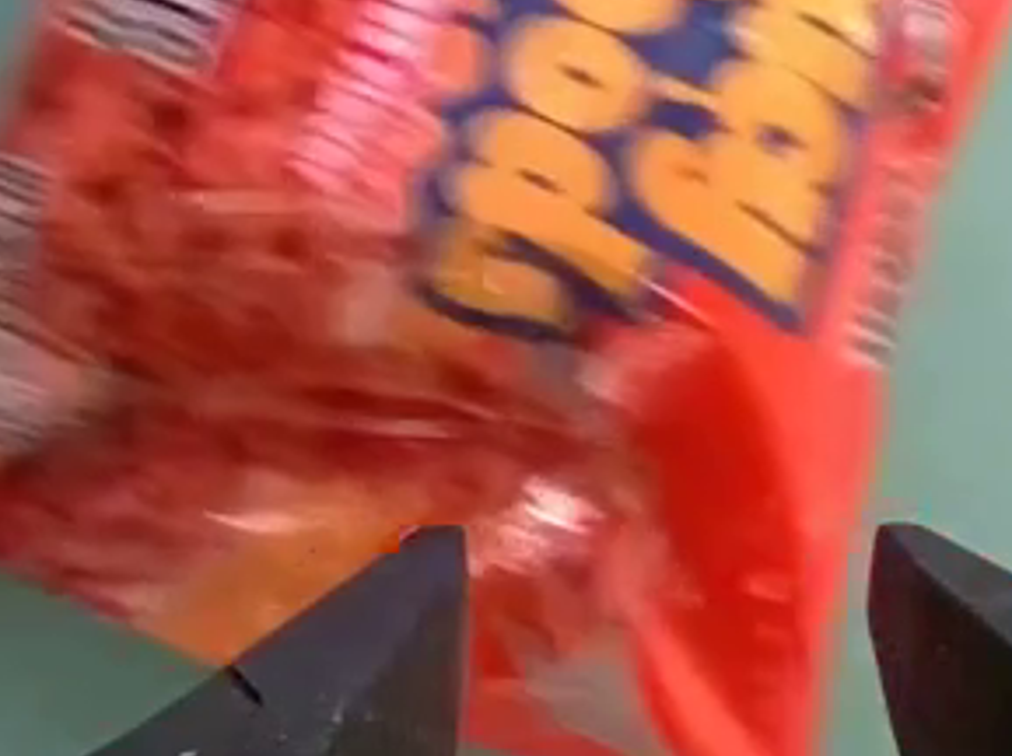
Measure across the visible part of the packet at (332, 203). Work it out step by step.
Real span ≈ 10.2 cm
Edge pixels: (0, 100), (879, 373)
Span in pixels = √((879 − 0)² + (373 − 100)²) = 920 px
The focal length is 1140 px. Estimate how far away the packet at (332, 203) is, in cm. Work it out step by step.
Distance = focal length × real span / span in pixels = 1140 × 10.2 / 920 = 12.6 cm
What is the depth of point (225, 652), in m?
0.125
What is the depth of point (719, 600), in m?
0.125
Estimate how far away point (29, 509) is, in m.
0.123
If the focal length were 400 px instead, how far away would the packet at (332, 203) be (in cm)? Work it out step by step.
Distance = focal length × real span / span in pixels = 400 × 10.2 / 920 = 4.4 cm
